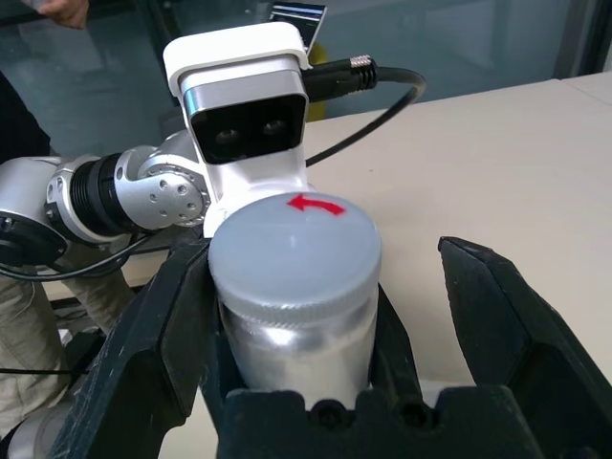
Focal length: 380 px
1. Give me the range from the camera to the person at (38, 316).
about 26.1 inches
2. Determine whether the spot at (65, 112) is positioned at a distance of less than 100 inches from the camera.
yep
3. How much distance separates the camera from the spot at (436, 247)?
about 14.7 inches
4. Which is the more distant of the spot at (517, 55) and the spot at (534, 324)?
the spot at (517, 55)
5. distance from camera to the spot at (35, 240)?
about 10.5 inches
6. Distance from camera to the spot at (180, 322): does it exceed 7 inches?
nope
